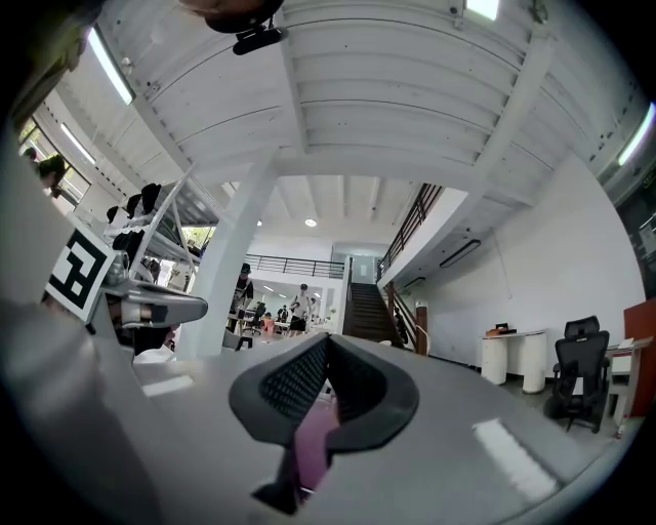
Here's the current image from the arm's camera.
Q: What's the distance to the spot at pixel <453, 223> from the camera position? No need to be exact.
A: about 74 inches
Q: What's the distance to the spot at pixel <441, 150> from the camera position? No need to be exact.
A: about 49 inches
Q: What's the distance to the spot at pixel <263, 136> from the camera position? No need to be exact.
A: about 55 inches
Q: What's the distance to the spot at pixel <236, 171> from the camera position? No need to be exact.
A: about 60 inches
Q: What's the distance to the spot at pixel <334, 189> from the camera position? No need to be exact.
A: about 237 inches
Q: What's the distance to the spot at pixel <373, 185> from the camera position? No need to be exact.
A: about 220 inches
